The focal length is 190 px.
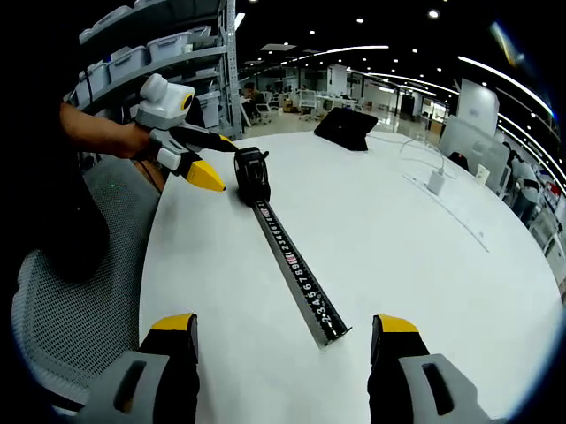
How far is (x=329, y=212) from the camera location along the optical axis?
292 millimetres

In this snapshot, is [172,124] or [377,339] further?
[172,124]

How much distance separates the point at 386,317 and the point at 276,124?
3.973 m

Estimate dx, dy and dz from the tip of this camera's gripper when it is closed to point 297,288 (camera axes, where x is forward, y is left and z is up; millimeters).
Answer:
(59, -9, -3)

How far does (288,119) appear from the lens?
377.5cm

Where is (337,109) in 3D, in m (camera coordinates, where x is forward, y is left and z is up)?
(0.573, -0.193, 0.424)

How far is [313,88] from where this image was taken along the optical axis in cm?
459.4

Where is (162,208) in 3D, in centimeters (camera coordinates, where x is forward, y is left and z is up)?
(31.6, 24.4, 3.5)

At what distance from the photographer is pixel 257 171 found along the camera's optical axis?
27.7cm

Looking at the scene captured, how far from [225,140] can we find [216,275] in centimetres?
22.3

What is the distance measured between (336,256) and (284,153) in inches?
14.13

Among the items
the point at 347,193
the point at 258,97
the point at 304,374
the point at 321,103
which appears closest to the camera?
the point at 304,374

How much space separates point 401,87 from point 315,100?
301.8 cm

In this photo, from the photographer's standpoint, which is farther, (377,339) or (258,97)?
(258,97)

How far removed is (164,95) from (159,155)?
0.298 feet

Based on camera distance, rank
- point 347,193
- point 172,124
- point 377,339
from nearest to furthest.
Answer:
point 377,339 < point 172,124 < point 347,193

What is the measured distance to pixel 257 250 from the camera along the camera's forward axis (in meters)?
0.237

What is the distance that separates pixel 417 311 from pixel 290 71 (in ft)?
21.159

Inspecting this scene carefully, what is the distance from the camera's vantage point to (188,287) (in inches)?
7.57

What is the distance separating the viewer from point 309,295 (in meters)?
0.177

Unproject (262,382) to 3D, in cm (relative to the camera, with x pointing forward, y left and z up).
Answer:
(12.1, 2.0, -13.7)

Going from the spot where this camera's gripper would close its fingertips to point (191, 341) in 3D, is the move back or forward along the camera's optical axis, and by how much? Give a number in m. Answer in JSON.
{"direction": "back", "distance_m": 0.055}

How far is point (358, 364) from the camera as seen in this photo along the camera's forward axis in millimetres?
129

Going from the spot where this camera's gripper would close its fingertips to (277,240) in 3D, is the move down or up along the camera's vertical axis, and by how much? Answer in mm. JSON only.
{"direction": "up", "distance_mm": 43}

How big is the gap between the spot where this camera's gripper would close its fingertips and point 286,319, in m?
0.054

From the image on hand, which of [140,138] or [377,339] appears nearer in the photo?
[377,339]

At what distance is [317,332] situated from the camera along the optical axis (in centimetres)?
15.5
